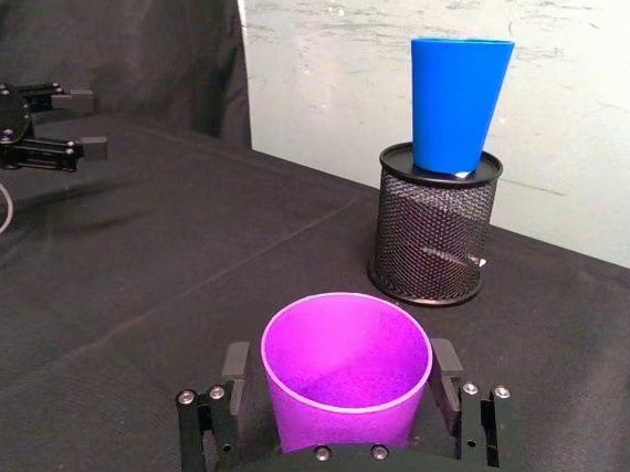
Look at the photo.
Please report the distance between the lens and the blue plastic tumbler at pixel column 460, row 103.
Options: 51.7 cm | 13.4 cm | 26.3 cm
26.3 cm
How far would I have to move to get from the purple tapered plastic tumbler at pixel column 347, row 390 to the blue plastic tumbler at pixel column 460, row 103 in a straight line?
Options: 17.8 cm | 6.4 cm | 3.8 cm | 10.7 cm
17.8 cm
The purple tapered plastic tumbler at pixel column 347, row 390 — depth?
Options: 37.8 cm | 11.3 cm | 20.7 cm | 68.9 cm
20.7 cm
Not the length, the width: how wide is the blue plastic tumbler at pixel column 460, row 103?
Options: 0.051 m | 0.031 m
0.051 m
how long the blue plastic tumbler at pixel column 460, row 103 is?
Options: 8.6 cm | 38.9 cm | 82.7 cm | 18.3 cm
8.6 cm
